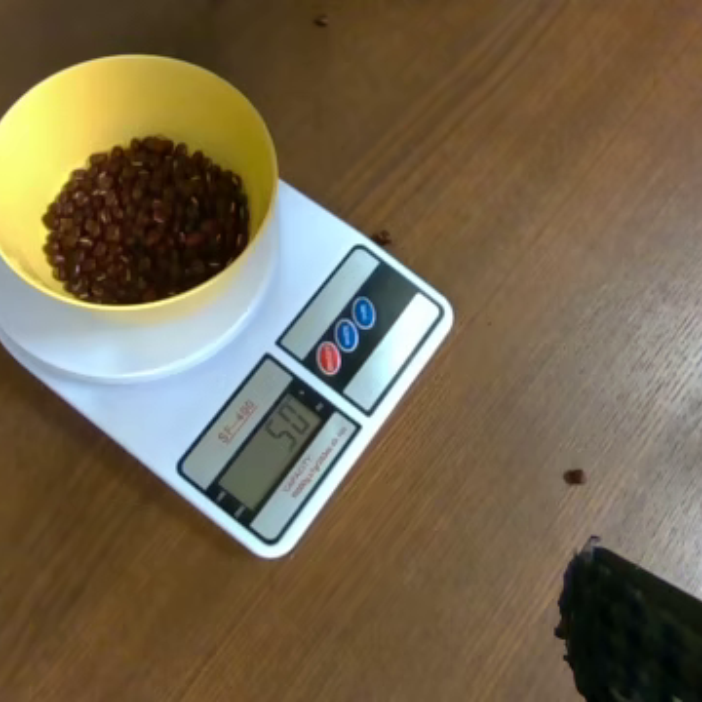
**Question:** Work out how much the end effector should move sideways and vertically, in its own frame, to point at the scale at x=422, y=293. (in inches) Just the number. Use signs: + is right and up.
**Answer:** [2.8, -1.6]

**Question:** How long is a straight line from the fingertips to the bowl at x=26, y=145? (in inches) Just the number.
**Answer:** 9.5

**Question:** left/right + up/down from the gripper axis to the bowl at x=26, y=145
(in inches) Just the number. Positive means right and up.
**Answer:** [-4.3, 1.3]

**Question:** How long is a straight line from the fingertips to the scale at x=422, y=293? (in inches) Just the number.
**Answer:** 9.4

